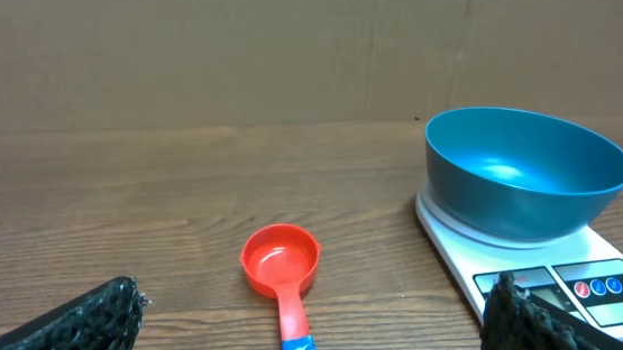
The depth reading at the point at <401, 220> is 39.2 centimetres.
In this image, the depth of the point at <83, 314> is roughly 7.5 centimetres.
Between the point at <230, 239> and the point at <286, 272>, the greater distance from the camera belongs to the point at <230, 239>.
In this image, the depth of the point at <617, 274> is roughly 29.8 centimetres.
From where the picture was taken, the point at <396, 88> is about 60.0 centimetres away.
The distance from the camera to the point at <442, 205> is 33.9 centimetres.
